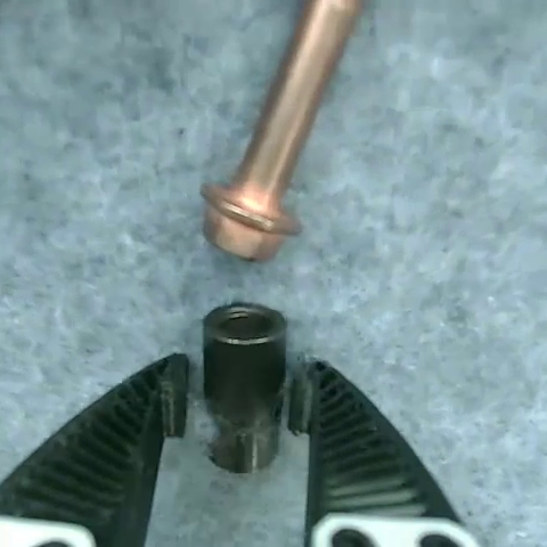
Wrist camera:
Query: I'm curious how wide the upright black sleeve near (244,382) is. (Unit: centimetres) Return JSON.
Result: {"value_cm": 1.8}
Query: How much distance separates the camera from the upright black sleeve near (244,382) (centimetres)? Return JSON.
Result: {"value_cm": 10.9}
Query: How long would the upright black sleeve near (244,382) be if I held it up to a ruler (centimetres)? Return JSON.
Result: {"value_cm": 4.0}
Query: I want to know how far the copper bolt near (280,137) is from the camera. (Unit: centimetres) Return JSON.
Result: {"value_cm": 9.4}
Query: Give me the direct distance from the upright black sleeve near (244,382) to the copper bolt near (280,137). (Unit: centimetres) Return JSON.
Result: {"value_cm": 5.1}
